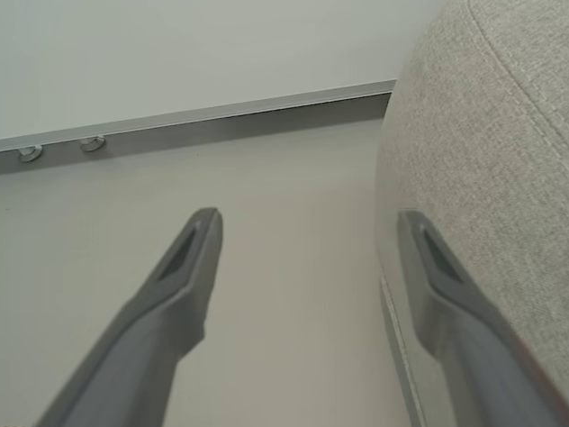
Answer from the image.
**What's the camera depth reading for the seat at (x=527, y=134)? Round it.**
Somewhere near 16 cm.

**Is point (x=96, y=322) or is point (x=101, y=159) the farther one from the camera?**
The farther one is point (x=101, y=159).

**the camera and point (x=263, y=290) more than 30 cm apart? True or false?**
true

